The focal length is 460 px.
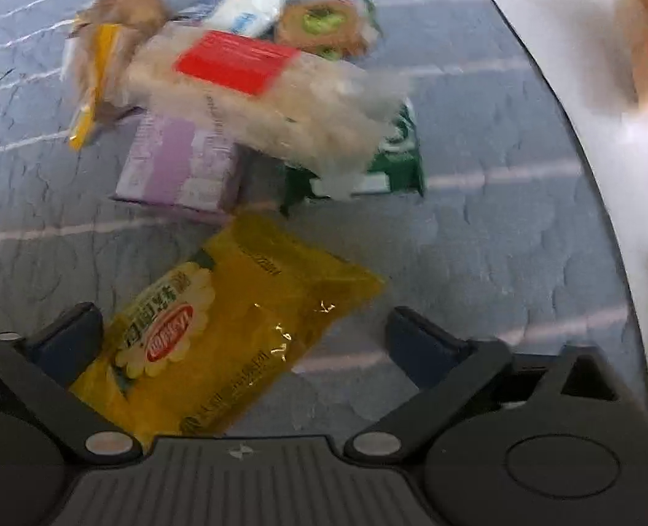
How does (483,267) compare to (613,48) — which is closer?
(483,267)

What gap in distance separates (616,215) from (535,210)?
1.49 inches

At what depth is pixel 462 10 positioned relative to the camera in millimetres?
226

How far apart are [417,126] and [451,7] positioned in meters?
0.098

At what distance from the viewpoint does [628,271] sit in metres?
0.150

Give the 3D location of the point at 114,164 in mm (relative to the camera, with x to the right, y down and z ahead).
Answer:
(-103, -48, 207)

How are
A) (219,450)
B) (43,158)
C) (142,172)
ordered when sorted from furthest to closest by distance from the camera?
1. (43,158)
2. (142,172)
3. (219,450)

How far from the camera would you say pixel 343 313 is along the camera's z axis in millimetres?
161

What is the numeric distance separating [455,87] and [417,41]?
39 millimetres

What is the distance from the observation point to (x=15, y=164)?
21.9cm

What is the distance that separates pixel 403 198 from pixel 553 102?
0.095 m

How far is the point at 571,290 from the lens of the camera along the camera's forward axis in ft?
0.502

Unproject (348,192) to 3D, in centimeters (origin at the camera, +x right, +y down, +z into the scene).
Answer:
(1.0, -2.7, 17.8)

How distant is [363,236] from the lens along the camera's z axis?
0.571ft

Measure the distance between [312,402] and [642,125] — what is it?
0.642 ft

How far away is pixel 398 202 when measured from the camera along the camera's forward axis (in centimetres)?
17.9

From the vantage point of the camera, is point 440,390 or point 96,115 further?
point 96,115

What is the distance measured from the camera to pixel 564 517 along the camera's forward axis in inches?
1.77

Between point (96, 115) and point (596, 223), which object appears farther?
point (96, 115)

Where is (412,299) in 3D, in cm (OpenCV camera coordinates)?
(3.1, 1.3, 16.1)

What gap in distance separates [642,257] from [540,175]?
0.186 ft

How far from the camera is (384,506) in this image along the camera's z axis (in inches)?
1.99

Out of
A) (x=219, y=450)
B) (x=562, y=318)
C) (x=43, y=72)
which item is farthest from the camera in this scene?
(x=43, y=72)
